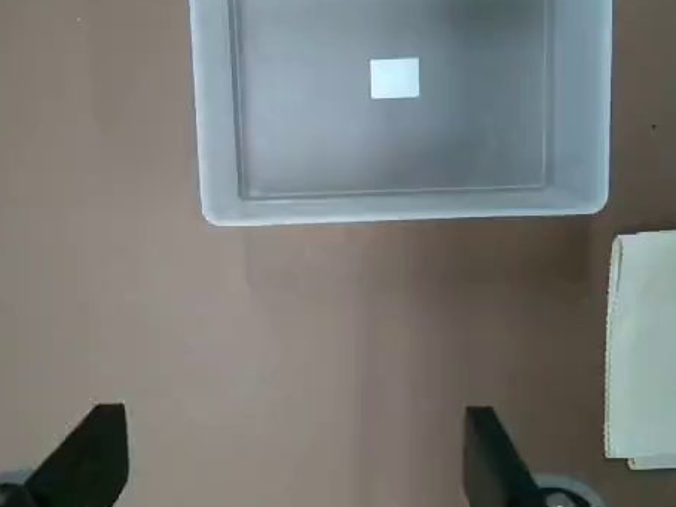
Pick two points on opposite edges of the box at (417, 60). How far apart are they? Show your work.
Physical span ~ 32.5 cm
Edges: (195, 71), (609, 52)
Span in pixels = sqrt((609 - 195)**2 + (71 - 52)**2) = 414 px
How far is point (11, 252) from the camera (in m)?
0.58
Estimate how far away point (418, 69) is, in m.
0.55
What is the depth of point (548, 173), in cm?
55.3
